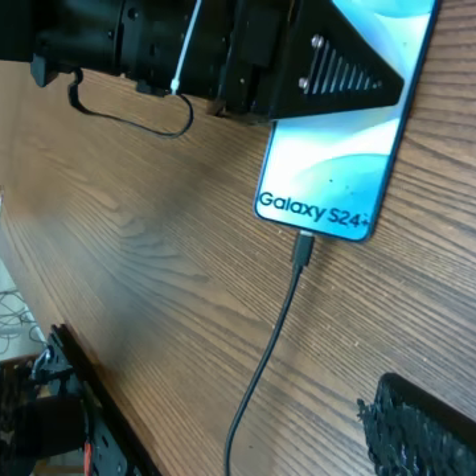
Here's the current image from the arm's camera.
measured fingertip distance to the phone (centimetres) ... 23.5
